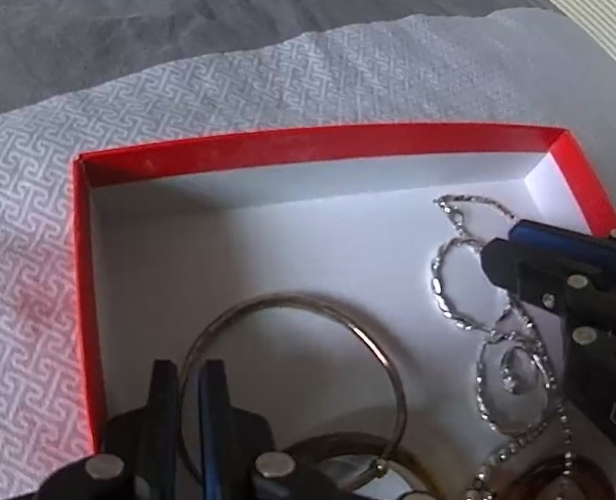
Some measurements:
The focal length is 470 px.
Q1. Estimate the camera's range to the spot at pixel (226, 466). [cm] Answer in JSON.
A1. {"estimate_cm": 7.4}

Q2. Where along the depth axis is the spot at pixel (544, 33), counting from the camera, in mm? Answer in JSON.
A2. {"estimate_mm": 335}

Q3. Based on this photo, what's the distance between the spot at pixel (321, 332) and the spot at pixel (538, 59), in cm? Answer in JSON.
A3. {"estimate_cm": 27.7}

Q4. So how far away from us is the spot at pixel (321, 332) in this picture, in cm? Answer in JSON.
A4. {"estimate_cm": 15.2}

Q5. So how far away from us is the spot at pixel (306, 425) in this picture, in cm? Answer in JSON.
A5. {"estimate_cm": 13.5}

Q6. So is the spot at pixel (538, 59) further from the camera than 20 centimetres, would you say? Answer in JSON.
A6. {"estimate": true}

